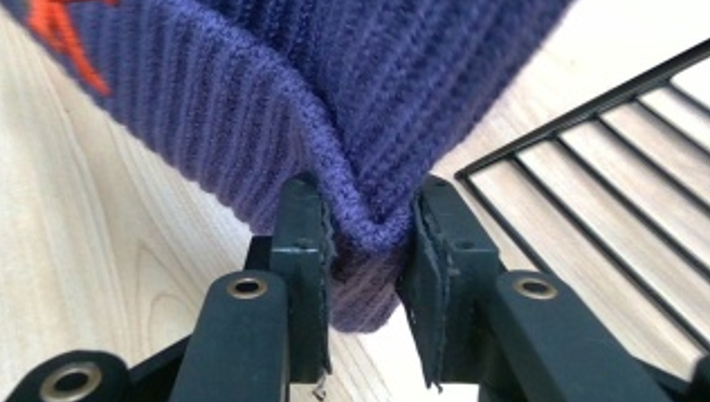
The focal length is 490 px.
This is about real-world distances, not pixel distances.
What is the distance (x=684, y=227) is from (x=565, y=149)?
67mm

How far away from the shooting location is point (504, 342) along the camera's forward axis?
0.219 ft

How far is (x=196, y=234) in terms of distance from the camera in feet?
0.775

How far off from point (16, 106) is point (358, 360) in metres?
0.255

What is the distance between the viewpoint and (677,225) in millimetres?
248

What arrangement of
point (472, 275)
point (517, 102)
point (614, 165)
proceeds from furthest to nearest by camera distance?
point (517, 102), point (614, 165), point (472, 275)

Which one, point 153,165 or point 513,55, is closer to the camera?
point 513,55

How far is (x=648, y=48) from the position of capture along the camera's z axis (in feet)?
1.089

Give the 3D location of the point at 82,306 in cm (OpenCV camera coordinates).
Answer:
(-12.2, 4.7, 21.2)

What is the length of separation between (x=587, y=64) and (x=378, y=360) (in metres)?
0.238

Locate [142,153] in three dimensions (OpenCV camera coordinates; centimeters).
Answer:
(-11.9, -2.6, 26.5)

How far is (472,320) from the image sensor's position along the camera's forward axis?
76 mm

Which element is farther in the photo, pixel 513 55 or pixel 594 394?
pixel 513 55

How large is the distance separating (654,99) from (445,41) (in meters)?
0.275

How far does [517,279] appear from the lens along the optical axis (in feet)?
0.240

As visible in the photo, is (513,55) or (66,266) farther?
(66,266)

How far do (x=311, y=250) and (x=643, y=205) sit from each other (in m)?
0.237

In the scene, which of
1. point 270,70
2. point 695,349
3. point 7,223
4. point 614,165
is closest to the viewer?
point 270,70

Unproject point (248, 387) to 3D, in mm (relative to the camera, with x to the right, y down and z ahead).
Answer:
(-11, 20, 51)

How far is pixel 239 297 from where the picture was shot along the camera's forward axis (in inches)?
2.54

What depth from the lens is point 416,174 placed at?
0.083m

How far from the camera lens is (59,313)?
0.209 meters

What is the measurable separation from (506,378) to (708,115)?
0.300m
